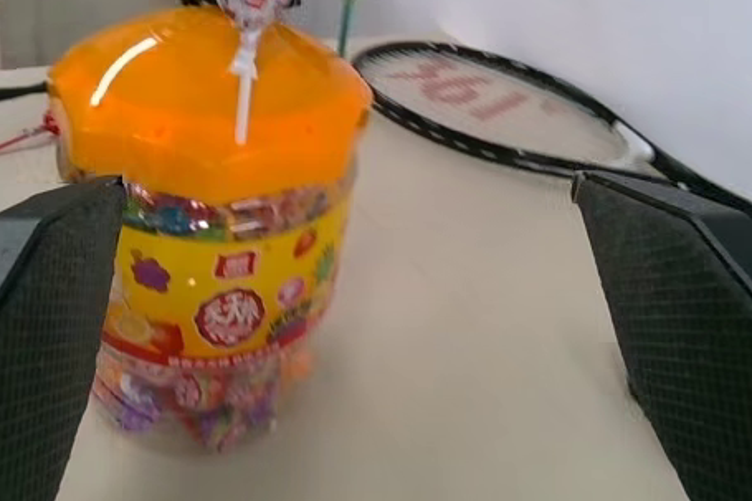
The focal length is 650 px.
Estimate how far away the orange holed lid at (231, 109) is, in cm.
27.3
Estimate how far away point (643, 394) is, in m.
0.082
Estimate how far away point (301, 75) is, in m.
0.278
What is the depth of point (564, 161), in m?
0.639
